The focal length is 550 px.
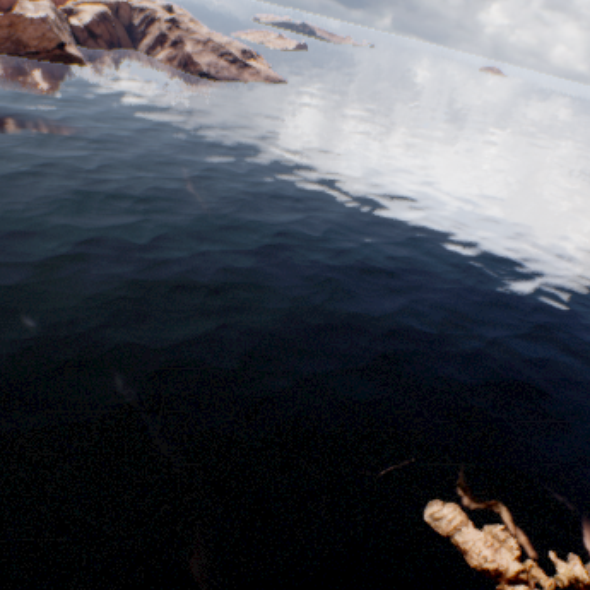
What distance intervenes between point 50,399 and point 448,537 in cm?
2434

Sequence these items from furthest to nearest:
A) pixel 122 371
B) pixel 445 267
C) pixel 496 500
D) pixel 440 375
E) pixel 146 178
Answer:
pixel 146 178 → pixel 445 267 → pixel 440 375 → pixel 122 371 → pixel 496 500

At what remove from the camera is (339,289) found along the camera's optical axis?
52.3 meters

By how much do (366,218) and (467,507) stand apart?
46.3m

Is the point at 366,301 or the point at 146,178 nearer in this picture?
the point at 366,301

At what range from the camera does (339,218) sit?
2737 inches

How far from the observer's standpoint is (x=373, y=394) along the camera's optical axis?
127 ft

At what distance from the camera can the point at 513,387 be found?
43231mm

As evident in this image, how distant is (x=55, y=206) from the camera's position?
56.1 m

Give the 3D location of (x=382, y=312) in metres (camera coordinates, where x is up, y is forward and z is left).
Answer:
(-1.65, 50.03, -7.97)

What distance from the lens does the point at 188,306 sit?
44420 mm

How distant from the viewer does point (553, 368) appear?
47.2 meters

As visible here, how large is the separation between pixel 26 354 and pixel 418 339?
30.3 meters

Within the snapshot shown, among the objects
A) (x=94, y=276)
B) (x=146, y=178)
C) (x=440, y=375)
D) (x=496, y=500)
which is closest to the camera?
(x=496, y=500)

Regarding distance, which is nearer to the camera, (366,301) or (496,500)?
(496,500)

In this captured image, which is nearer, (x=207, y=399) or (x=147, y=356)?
(x=207, y=399)

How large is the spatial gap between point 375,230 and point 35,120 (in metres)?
49.3

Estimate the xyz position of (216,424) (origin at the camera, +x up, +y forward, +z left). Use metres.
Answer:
(-7.99, 32.94, 4.83)

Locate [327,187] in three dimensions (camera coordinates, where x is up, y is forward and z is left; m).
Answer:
(14.94, 79.60, -4.62)

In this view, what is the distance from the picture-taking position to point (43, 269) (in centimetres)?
4515

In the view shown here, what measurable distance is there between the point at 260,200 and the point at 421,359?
110 feet

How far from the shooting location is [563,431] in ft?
129

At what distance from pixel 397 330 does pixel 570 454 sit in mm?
16744
